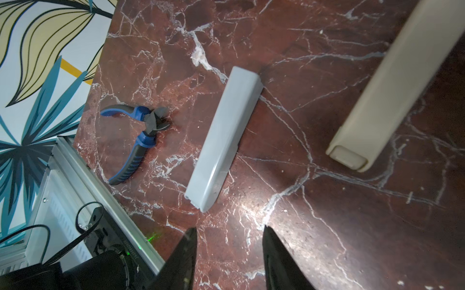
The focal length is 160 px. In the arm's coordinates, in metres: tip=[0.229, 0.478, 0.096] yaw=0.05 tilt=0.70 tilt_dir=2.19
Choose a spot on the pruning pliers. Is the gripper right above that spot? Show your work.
Pruning pliers: at (139, 113)
Going straight down, the gripper lands at: (262, 203)
Offset right in the picture ≈ -0.165 m
Offset up in the picture ≈ 0.102 m
Picture right, in the arm's axes = (cos(yaw), sin(yaw)) = (cos(0.05), sin(0.05)) = (0.999, 0.050)
Picture up, in the arm's axes = (-sin(yaw), cos(yaw)) = (-0.050, 0.999)
Move = offset right × picture right + offset up × picture up = -0.165 × (0.999, 0.050) + 0.102 × (-0.050, 0.999) = (-0.170, 0.094) m
New position = tip + move = (0.229, 0.478) + (-0.170, 0.094) = (0.059, 0.572) m
Length of the move = √((-0.170)² + 0.094²) = 0.194 m
Lined up (within 0.02 m)? 0.194 ≥ 0.02, so no
